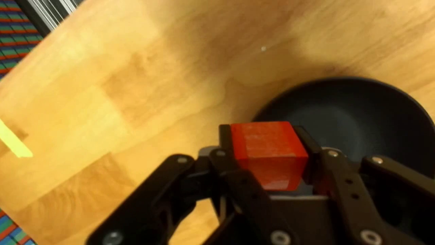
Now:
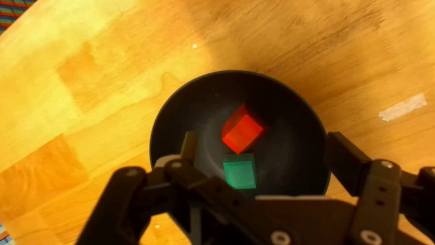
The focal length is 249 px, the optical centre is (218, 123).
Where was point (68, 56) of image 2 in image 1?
[114, 69]
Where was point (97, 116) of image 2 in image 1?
[151, 131]
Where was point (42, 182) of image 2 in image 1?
[90, 204]
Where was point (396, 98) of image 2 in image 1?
out of view
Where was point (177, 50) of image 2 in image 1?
[243, 53]
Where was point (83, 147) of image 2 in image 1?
[135, 165]
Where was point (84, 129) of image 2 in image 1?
[135, 146]
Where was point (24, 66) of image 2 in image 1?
[61, 84]
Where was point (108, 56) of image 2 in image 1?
[162, 66]
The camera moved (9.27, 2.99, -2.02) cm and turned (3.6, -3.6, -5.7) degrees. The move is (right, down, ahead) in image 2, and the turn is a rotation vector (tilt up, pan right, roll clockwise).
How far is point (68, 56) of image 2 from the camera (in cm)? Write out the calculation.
Match in image 1: (114, 69)
Lens distortion: small
With the camera's turn undone = (114, 69) rotated by (-3.6, 3.6, 5.7) degrees = (138, 77)
Disparity in x = 138 - 68 = 70 px
Pixels from centre = 138 - 218 = -80 px
Depth = (focal length * move right - pixels from centre * move ahead) / disparity = (249 * 9.27 - (-80) * (-2.02)) / 70 = (2308.23 - 161.6) / 70 = 2146.63 / 70 = 30.7 cm
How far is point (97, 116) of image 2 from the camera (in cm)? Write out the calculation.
Match in image 1: (151, 131)
Lens distortion: small
With the camera's turn undone = (151, 131) rotated by (-3.6, 3.6, 5.7) degrees = (166, 141)
Disparity in x = 166 - 97 = 69 px
Pixels from centre = 166 - 218 = -52 px
Depth = (focal length * move right - pixels from centre * move ahead) / disparity = (249 * 9.27 - (-52) * (-2.02)) / 69 = (2308.23 - 105.04) / 69 = 2203.19 / 69 = 31.9 cm
